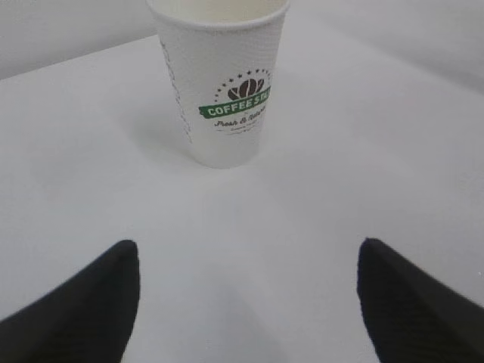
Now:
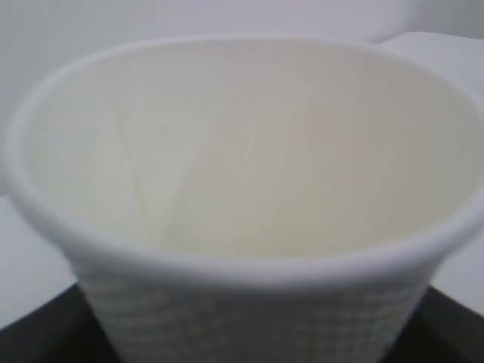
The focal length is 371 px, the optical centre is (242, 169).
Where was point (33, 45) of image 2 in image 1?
out of view
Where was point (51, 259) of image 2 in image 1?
[142, 79]
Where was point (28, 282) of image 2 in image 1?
[132, 86]
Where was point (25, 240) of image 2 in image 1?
[127, 71]
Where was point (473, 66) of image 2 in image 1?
out of view
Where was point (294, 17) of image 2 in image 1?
out of view
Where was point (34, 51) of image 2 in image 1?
out of view
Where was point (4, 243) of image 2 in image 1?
[117, 71]
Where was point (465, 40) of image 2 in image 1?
out of view
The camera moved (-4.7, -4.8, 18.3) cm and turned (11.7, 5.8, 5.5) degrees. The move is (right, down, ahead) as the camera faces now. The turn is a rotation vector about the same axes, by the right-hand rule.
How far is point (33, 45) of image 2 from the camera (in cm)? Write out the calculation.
Match in image 1: out of view, so can't triangulate
Depth by eye ≈ 23.4 cm
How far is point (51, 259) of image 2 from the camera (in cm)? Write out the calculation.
Match in image 1: (142, 79)
Lens distortion: small
Without the rotation = (142, 79) rotated by (-11.7, -5.8, -5.5) degrees = (99, 167)
Parallax in y = 167 − 259 = -92 px
Pixels from centre = 167 − 169 = -2 px
Depth = (focal length × move down − pixels from centre × move ahead) / parallax = (371 × (-4.8) − (-2) × 18.3) / (-92) = (-1780.8 − (-36.6)) / (-92) = -1744.2 / (-92) = 19.0 cm
